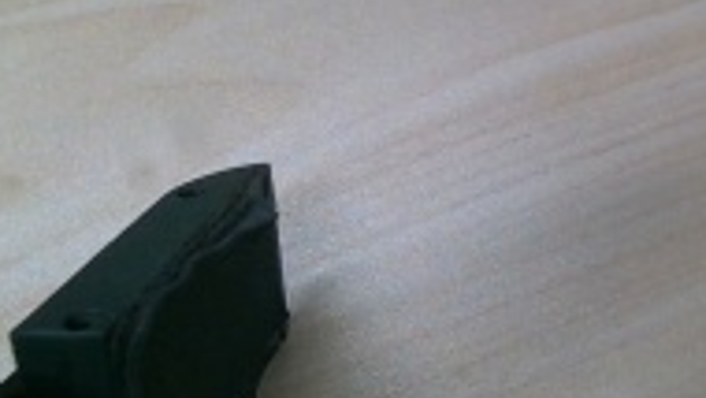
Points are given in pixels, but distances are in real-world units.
Length of the straight line joining pixel (198,91) and pixel (146,388)?
The distance is about 6.9 centimeters.

Estimate the distance between the camera and pixel (577,310).
About 10.2 centimeters.

Is it pixel (447,295) or pixel (198,91) that's closer to the camera?
Closer: pixel (447,295)

What's the spatial distance between pixel (447,295) and pixel (559,262)?
About 1.5 centimeters, straight-line.

